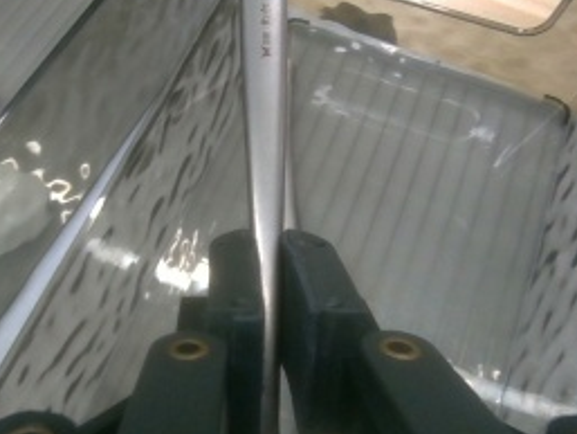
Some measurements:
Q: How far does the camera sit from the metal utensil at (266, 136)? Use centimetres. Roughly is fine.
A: 10
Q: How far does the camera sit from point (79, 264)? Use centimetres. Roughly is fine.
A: 14
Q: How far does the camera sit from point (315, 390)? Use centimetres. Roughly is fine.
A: 7
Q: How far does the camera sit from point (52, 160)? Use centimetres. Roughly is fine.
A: 18
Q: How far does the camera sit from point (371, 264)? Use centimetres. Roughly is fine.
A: 22
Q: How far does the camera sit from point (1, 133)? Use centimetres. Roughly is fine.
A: 15
